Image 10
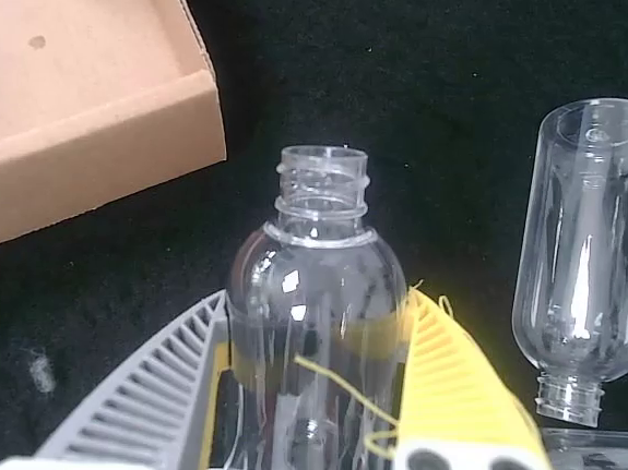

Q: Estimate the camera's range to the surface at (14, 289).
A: 9.1 inches
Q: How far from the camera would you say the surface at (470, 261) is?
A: 9.4 inches
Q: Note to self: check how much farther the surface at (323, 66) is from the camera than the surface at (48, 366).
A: 2.6 inches
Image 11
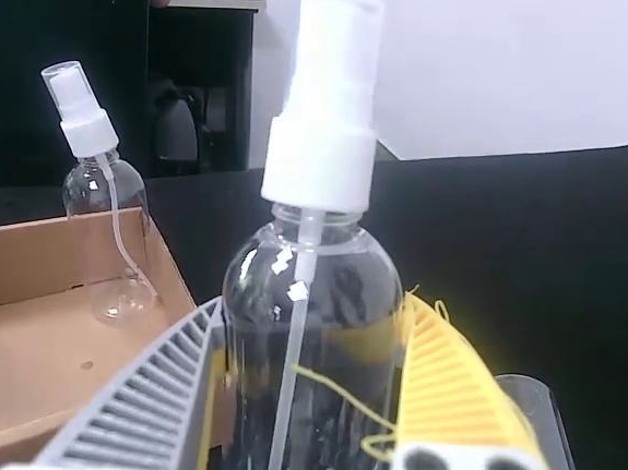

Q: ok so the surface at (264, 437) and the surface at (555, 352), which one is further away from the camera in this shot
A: The surface at (555, 352)
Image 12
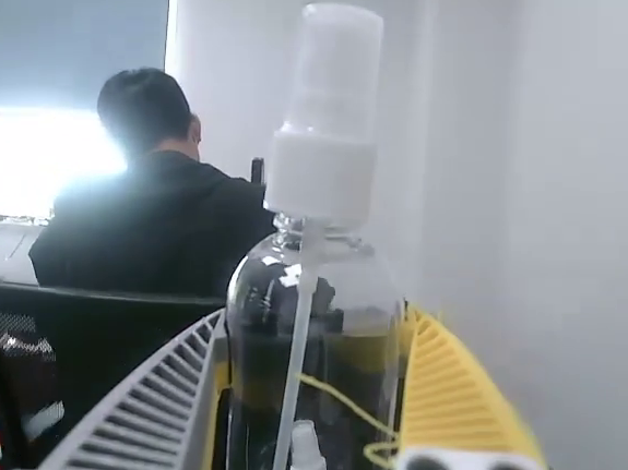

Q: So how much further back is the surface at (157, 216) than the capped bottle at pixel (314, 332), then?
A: 30.4 inches
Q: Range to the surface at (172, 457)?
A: 3.3 inches
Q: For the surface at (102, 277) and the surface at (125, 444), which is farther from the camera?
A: The surface at (102, 277)
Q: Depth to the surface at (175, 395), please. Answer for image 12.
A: 3.8 inches
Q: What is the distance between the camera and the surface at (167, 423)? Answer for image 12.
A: 3.6 inches
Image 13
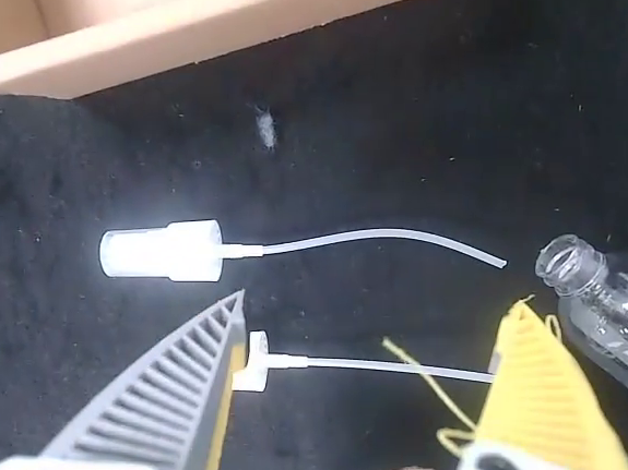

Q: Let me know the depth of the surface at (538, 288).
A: 8.0 inches
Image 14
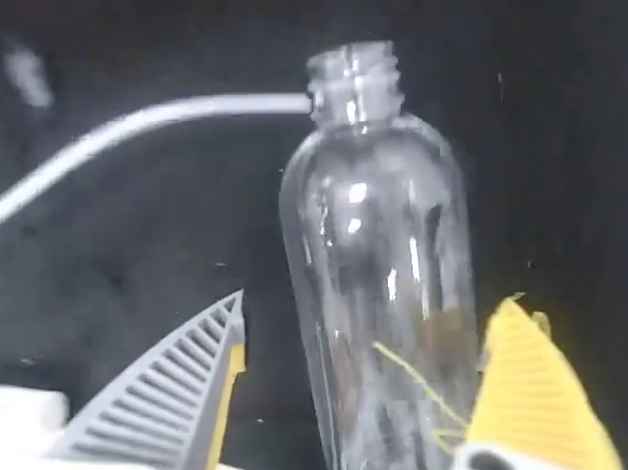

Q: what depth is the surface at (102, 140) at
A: 6.1 inches
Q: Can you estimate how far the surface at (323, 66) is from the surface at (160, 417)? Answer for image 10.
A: 9.3 inches
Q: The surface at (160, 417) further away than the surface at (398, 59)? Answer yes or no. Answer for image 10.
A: No
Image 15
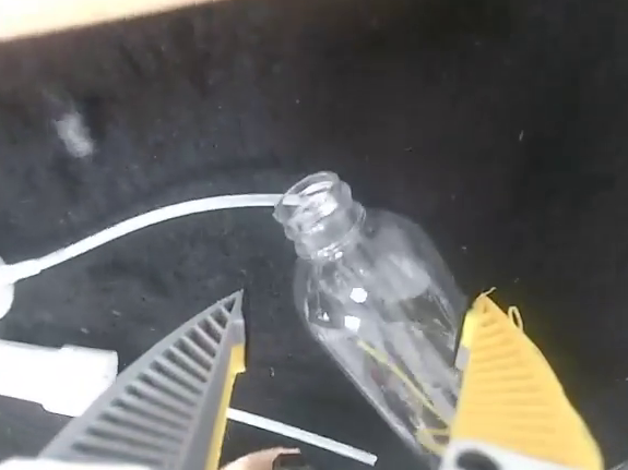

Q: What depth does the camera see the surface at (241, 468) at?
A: 8.5 inches
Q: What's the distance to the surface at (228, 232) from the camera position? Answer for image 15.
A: 6.7 inches
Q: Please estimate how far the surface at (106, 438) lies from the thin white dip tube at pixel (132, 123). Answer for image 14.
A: 4.0 inches
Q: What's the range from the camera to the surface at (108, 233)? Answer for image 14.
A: 6.3 inches
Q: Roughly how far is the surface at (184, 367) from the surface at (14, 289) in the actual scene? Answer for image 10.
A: 6.8 inches
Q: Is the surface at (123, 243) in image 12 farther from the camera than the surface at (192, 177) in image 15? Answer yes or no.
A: Yes
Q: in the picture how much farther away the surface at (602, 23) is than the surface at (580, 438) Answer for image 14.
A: 2.8 inches
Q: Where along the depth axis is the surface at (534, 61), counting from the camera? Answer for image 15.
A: 5.8 inches
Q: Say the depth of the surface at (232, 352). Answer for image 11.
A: 4.5 inches
